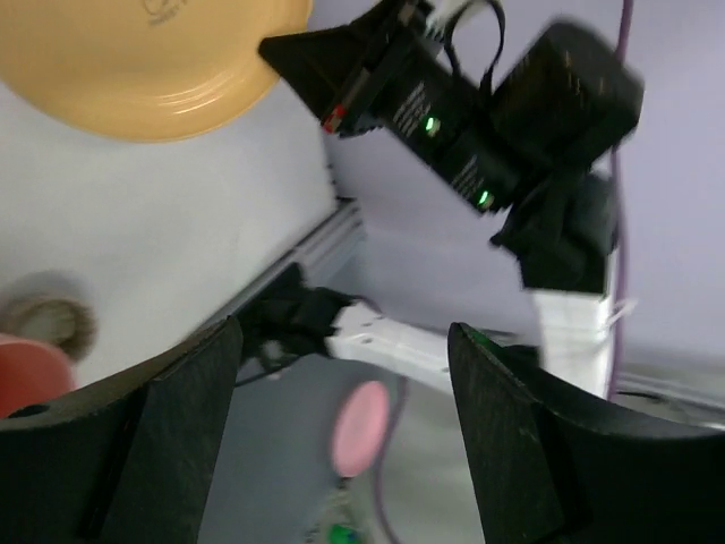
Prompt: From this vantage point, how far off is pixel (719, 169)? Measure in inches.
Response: The camera is 20.7 in from pixel (719, 169).

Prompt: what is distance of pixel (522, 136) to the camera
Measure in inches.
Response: Depth: 9.9 in.

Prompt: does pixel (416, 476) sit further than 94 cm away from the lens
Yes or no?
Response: Yes.

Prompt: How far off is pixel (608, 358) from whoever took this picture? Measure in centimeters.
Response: Depth: 36.6 cm.

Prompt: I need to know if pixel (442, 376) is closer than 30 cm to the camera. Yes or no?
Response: No.

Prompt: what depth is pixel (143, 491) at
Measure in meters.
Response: About 0.084 m.

